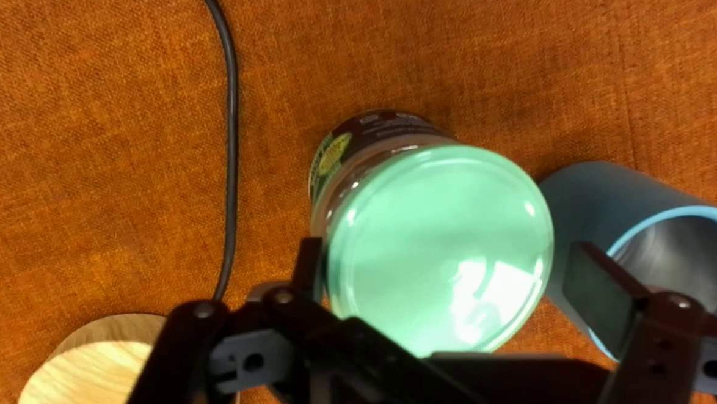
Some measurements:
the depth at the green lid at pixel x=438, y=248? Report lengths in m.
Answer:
0.148 m
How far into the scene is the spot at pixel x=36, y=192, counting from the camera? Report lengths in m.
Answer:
0.256 m
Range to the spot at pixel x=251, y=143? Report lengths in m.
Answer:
0.254 m
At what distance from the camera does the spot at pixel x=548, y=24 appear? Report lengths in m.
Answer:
0.245 m
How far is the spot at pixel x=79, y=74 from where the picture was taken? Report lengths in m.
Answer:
0.239 m
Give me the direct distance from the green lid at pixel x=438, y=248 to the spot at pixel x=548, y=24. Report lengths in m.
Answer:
0.167 m
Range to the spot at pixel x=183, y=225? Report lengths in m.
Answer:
0.267 m
